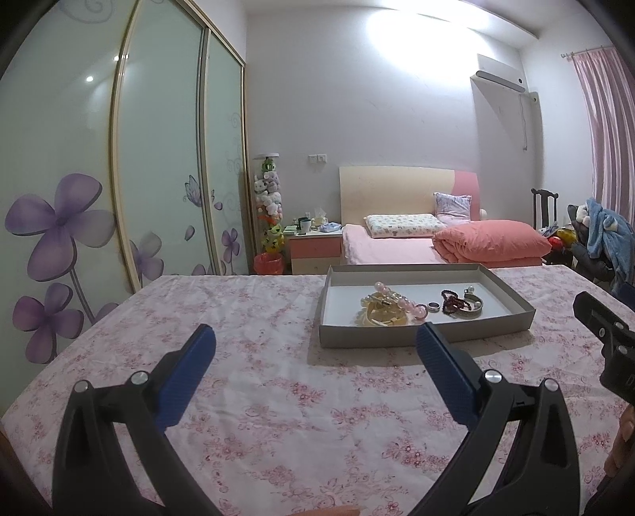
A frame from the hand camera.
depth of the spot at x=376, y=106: 199.2 cm
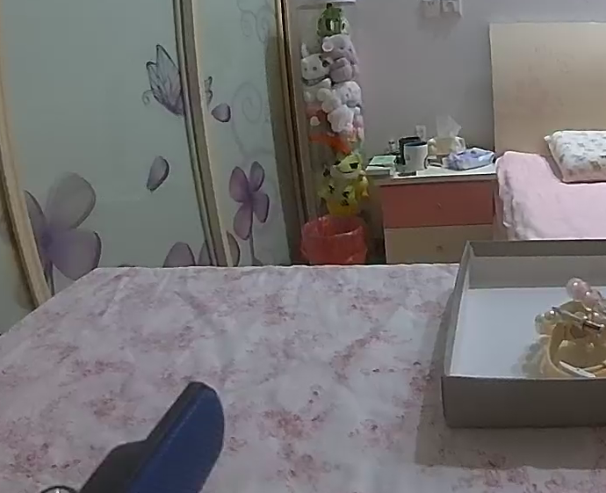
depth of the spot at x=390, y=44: 220.0 cm
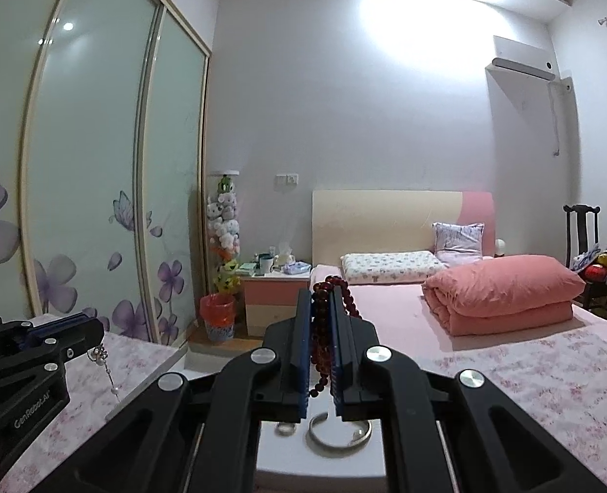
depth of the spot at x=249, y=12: 208.0 cm
